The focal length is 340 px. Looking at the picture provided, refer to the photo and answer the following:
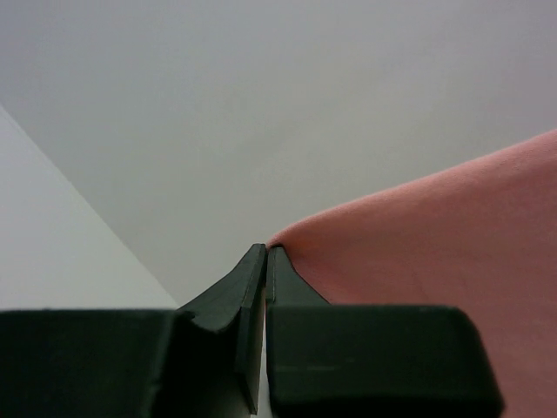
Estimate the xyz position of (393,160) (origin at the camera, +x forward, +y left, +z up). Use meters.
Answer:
(0.728, -0.249, 0.109)

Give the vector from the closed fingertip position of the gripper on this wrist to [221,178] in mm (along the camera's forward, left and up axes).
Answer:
(572, 117, 85)

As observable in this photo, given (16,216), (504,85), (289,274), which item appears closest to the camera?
(289,274)

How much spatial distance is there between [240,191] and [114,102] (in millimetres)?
312

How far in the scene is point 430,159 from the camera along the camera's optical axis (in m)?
0.736

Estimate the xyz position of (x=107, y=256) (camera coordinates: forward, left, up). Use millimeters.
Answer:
(703, 359, -95)

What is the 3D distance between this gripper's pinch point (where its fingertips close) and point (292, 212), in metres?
0.606

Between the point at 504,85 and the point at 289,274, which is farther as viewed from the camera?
the point at 504,85

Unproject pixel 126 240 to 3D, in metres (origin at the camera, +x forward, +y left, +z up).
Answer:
(0.755, 0.342, -0.066)

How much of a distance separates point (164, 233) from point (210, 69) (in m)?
0.362

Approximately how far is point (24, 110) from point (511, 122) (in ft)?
3.374

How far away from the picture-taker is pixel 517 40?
2.162 feet

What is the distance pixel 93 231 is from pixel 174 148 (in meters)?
0.246

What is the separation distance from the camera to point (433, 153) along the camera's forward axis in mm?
732

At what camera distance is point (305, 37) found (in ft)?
2.110

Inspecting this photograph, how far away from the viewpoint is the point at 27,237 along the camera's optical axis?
23.38 inches

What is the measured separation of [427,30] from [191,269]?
699 millimetres

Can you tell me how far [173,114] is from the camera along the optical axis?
68.6 cm

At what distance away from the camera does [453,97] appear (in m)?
0.688

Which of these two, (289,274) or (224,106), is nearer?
(289,274)

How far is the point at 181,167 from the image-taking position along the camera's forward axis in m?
0.715

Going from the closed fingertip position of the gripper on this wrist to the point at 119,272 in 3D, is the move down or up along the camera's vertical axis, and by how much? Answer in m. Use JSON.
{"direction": "down", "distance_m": 0.112}

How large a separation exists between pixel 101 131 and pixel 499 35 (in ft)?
2.698

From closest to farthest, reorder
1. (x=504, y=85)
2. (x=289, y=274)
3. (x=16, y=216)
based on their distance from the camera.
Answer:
(x=289, y=274) < (x=16, y=216) < (x=504, y=85)

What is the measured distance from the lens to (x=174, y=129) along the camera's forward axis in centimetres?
69.5

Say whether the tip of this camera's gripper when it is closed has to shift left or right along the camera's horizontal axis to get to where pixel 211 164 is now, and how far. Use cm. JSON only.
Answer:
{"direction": "left", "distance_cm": 13.7}
